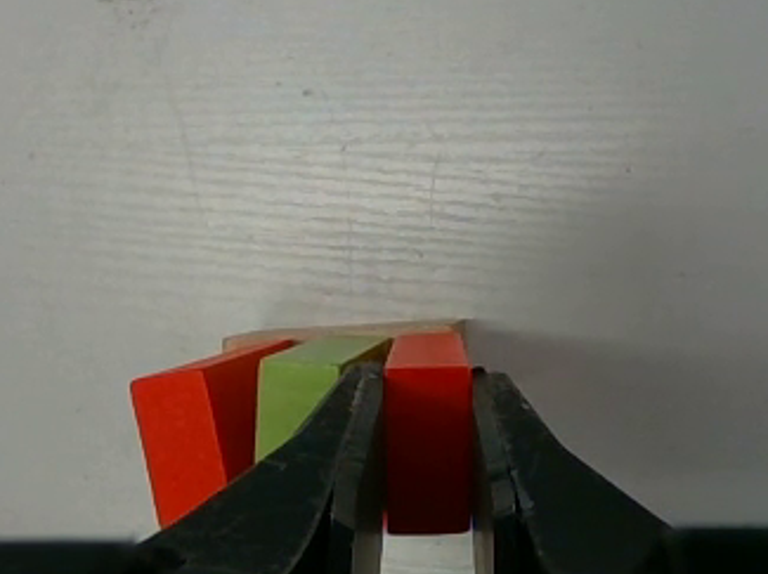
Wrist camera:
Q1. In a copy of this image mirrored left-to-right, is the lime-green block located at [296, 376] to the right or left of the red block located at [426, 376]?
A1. right

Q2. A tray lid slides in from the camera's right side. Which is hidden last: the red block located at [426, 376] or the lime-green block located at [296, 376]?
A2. the lime-green block

